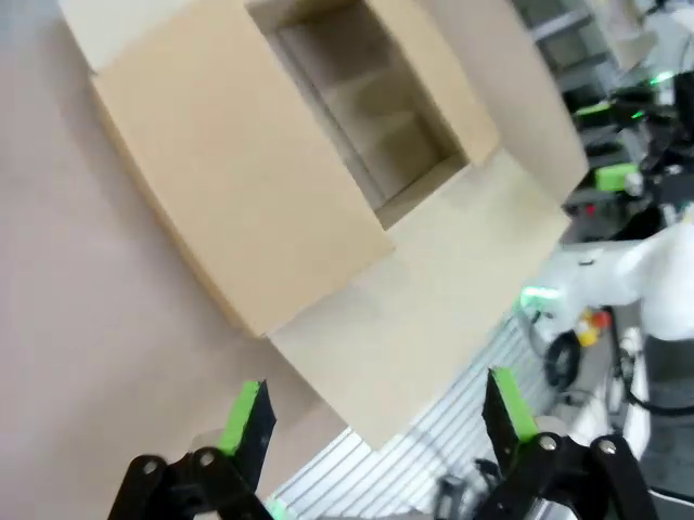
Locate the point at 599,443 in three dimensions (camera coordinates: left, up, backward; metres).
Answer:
(-0.070, -0.047, -0.082)

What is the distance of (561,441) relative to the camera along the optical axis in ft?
0.297

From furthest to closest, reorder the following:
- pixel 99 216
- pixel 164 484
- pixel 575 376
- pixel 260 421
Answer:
pixel 575 376 > pixel 99 216 > pixel 260 421 > pixel 164 484

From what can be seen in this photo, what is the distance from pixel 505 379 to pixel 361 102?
1.404ft

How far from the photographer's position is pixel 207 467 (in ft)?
0.295

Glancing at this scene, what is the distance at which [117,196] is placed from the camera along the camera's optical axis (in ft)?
1.122

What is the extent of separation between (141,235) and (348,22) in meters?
0.364

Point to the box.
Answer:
(240, 184)

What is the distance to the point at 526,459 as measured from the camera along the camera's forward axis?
3.37 inches

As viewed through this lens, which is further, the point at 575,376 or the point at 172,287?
the point at 575,376

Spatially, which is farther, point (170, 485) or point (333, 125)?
point (333, 125)

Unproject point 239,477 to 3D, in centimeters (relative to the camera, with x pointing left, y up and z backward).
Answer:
(2.5, -5.2, -8.7)

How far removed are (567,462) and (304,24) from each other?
50.9cm

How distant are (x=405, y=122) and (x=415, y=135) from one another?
0.073 feet

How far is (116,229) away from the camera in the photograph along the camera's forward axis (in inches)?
13.36

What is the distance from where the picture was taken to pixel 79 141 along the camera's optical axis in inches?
12.53

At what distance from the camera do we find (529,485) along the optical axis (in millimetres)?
79

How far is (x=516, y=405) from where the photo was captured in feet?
0.352
